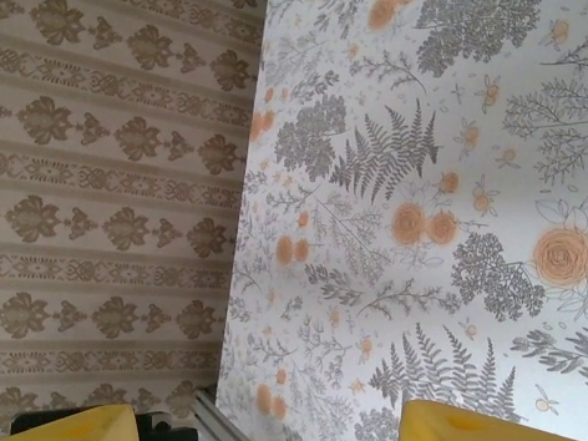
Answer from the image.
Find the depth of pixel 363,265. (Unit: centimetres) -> Approx. 51.5 centimetres
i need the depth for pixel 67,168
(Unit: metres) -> Approx. 0.695 metres
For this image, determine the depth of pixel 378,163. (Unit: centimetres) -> Approx. 51.3 centimetres
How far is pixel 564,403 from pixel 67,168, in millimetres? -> Approx. 660 millimetres
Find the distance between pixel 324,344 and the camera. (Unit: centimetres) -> Approx. 55.1 centimetres
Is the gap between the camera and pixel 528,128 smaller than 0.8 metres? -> Yes
